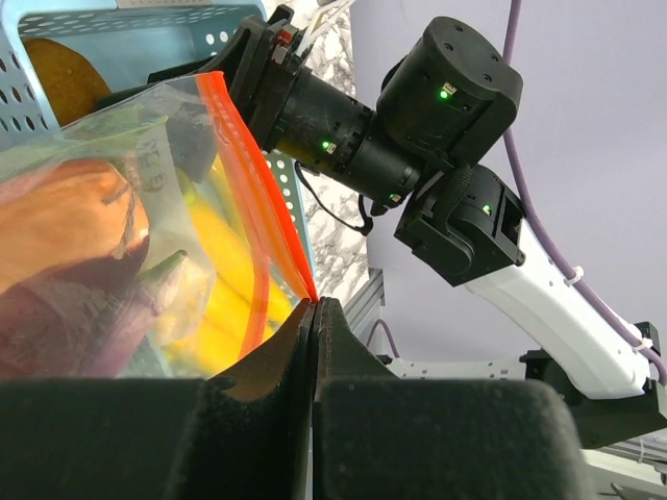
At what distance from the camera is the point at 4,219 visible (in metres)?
0.21

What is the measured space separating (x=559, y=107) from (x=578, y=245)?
228 millimetres

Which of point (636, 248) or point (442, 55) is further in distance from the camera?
point (636, 248)

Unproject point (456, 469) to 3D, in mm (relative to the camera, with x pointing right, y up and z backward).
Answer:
(9, -15, -29)

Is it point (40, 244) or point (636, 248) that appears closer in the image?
point (40, 244)

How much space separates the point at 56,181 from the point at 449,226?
0.24 m

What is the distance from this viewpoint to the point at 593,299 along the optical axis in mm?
327

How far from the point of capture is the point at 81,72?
11.04 inches

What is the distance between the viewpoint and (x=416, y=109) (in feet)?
0.79

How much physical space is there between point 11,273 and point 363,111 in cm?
22.4

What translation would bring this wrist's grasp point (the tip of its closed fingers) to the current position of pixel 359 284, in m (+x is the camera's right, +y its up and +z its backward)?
(0.050, -0.039, -0.654)

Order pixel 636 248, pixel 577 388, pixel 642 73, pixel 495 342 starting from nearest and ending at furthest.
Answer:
1. pixel 577 388
2. pixel 642 73
3. pixel 636 248
4. pixel 495 342

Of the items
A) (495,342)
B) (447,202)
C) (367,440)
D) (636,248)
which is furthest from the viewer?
(495,342)

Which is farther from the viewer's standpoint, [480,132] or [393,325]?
[393,325]

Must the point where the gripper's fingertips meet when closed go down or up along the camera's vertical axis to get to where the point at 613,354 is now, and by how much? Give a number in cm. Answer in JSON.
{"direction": "down", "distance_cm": 6.1}

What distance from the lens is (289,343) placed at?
9.8 cm

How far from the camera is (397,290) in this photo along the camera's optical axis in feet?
2.92

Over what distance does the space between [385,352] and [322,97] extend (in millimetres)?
781

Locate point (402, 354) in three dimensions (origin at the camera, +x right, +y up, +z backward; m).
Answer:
(0.152, -0.231, -0.952)

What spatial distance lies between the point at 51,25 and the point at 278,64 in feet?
0.47

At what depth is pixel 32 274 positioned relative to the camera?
8.41 inches

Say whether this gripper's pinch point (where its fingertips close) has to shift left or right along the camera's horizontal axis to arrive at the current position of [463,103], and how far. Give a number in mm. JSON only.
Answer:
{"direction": "right", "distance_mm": 78}

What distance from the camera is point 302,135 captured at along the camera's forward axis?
10.49 inches

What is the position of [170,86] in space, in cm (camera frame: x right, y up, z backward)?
(-8.8, 8.9, -21.4)

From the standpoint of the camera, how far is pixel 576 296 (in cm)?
31.7

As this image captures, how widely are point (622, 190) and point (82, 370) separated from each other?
72.3 cm

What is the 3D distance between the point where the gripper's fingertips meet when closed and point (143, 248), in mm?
119
